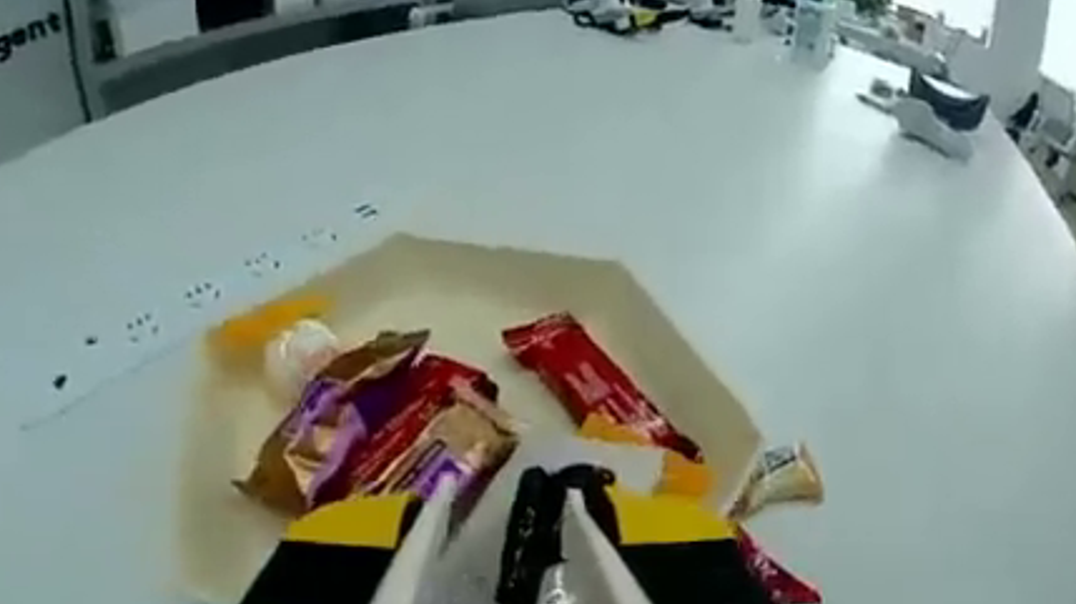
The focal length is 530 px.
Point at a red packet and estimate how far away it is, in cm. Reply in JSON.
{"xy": [550, 347], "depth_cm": 21.5}
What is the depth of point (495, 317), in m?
0.245
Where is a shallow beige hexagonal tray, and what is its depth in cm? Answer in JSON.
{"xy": [465, 291], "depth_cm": 25.1}
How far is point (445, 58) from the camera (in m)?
0.733
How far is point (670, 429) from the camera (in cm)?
17.6
